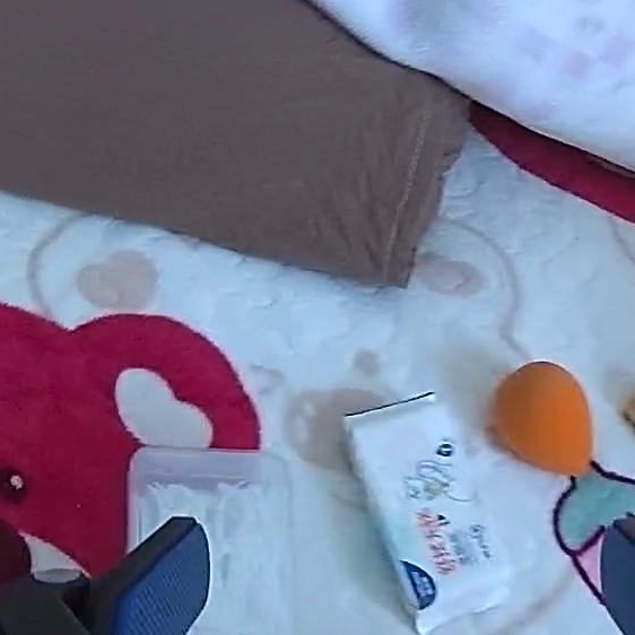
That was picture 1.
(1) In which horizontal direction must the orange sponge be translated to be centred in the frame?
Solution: left
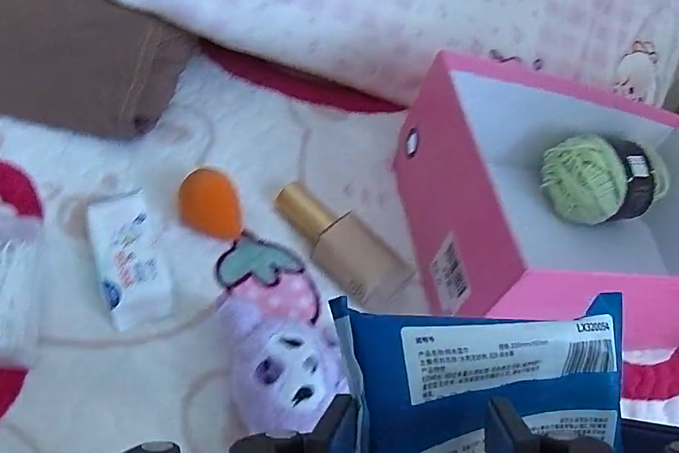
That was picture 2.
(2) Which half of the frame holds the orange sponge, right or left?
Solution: left
